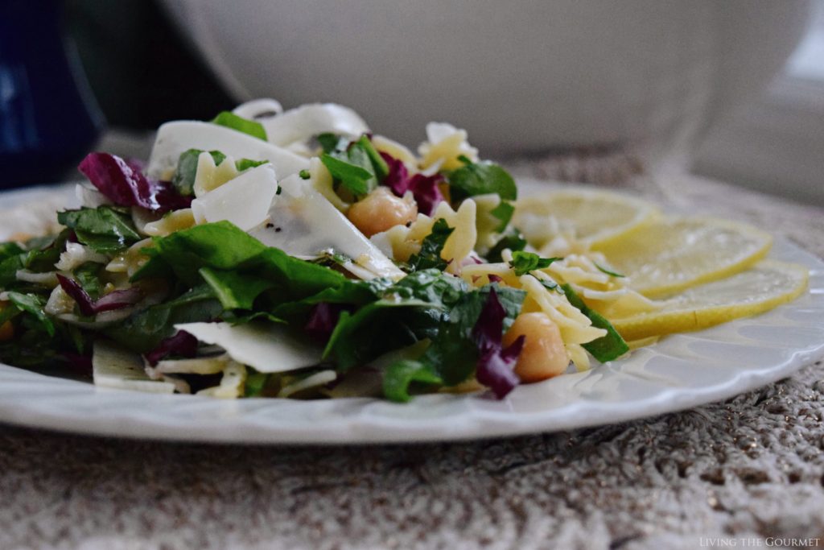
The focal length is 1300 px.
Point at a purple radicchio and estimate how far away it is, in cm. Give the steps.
Location: (130, 184)
Opposite edges: (80, 163), (187, 207)
Apparent size = √((187 − 80)² + (207 − 163)²) = 116 px
Physical size ≈ 2.7 cm
Distance from the camera = focal length × physical size ÷ apparent size = 1300 × 2.7 ÷ 116 = 30.3 cm
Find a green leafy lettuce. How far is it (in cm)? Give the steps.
Location: (101, 228)
Opposite edges: (57, 217), (140, 237)
Apparent size = √((140 − 57)² + (237 − 217)²) = 85 px
Physical size ≈ 1.9 cm
Distance from the camera = focal length × physical size ÷ apparent size = 1300 × 1.9 ÷ 85 = 29.1 cm
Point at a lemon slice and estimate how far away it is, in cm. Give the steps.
Location: (720, 301)
Opposite edges: (620, 332), (808, 273)
Apparent size = √((808 − 620)² + (332 − 273)²) = 197 px
Physical size ≈ 4.7 cm
Distance from the camera = focal length × physical size ÷ apparent size = 1300 × 4.7 ÷ 197 = 31.0 cm
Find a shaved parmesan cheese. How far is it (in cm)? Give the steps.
Location: (217, 142)
Opposite edges: (155, 142), (308, 162)
Apparent size = √((308 − 155)² + (162 − 142)²) = 154 px
Physical size ≈ 3.7 cm
Distance from the camera = focal length × physical size ÷ apparent size = 1300 × 3.7 ÷ 154 = 31.2 cm
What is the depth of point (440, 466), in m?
0.248
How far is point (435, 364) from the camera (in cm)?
25.8
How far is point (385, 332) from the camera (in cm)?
27.0
